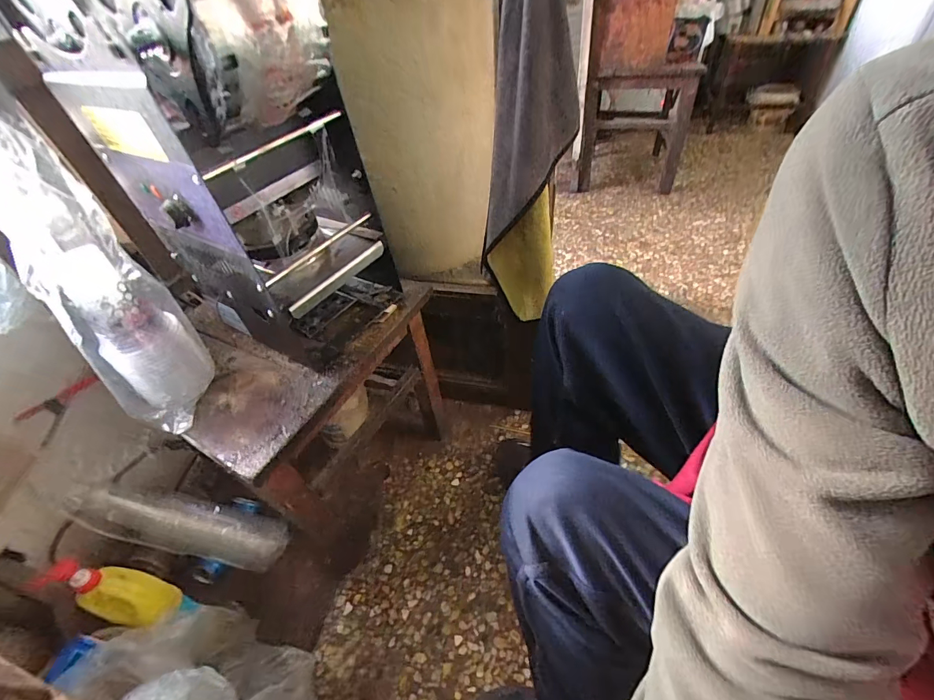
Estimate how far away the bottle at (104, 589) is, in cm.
63.0
